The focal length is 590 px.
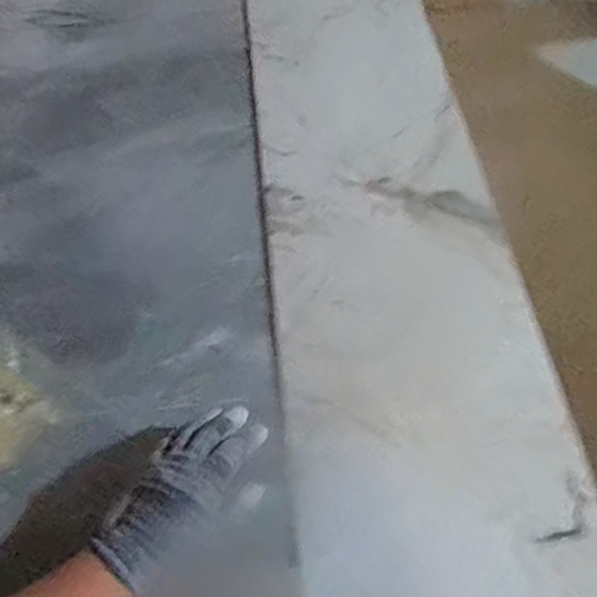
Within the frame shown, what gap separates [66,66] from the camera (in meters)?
0.957

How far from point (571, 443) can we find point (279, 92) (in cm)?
59.9

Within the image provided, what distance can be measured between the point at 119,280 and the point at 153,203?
0.121 metres

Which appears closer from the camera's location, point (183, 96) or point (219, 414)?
point (219, 414)

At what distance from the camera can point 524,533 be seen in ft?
1.798

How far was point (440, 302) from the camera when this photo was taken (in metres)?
0.655

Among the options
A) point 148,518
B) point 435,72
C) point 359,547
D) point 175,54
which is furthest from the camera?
point 175,54

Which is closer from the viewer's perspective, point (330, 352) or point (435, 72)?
point (330, 352)

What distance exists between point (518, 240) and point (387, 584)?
2.015 metres

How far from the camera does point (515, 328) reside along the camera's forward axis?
0.627 meters

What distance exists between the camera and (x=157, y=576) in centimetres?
46.8

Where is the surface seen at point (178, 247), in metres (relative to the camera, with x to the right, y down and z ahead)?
(-0.151, -0.065, 0.745)

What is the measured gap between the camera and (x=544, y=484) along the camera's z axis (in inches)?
22.18

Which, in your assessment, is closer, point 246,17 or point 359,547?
point 359,547

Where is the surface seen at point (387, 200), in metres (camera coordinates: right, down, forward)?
(0.115, -0.128, 0.749)

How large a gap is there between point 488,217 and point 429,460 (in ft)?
1.023

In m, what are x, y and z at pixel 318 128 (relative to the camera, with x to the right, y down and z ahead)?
(0.027, -0.237, 0.804)

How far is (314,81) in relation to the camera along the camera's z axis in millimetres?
850

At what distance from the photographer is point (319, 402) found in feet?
2.042

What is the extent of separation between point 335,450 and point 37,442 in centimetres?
30.0

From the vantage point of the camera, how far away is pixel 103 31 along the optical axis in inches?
39.44

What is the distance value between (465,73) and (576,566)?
224.3cm

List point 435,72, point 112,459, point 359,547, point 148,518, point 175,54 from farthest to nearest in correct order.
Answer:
point 175,54 → point 435,72 → point 112,459 → point 359,547 → point 148,518
